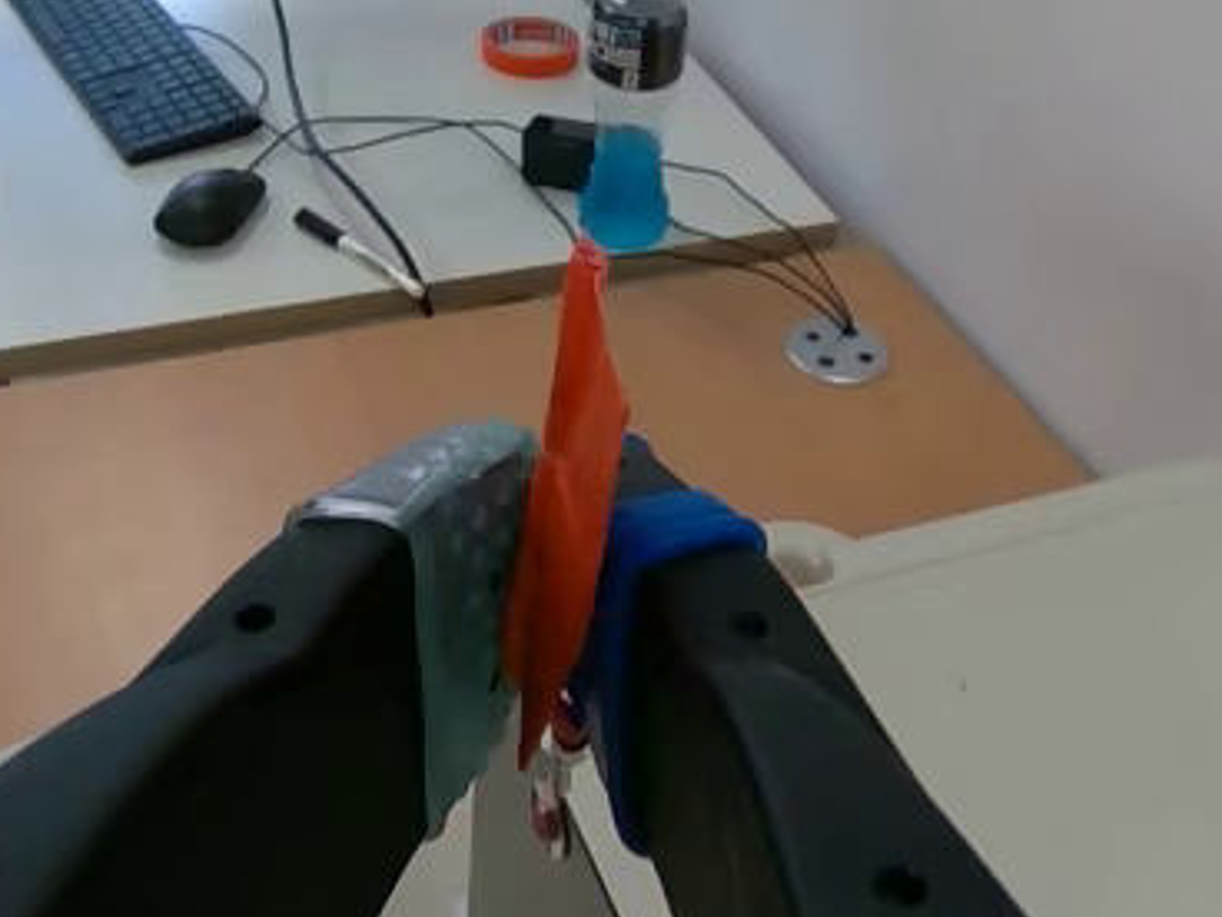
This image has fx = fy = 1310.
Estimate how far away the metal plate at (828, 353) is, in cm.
95.4
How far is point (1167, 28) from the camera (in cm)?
74.1
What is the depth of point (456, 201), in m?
1.04
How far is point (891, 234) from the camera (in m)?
1.05
